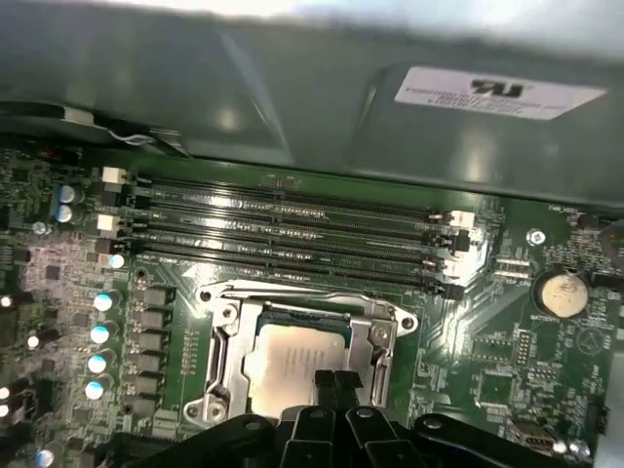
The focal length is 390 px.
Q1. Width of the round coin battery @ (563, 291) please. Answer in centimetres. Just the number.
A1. 2.1

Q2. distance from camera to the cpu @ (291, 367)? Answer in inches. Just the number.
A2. 6.9

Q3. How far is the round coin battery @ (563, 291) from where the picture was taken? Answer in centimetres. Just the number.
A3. 17.2

